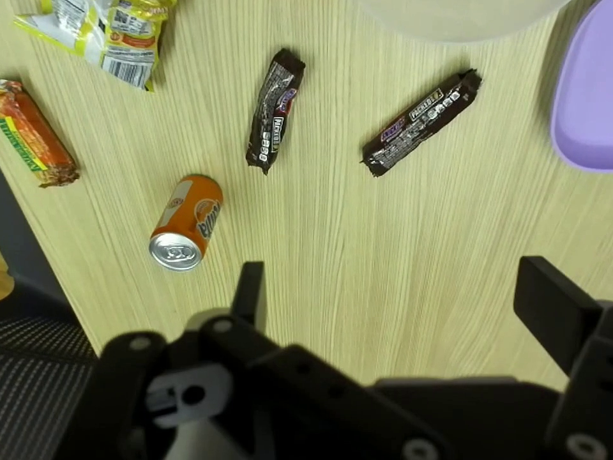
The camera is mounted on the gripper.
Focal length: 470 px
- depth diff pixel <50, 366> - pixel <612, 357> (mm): 852
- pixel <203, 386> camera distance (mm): 104
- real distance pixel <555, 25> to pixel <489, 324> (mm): 406
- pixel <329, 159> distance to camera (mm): 511
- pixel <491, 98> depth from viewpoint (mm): 455
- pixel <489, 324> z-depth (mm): 663
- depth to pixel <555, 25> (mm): 409
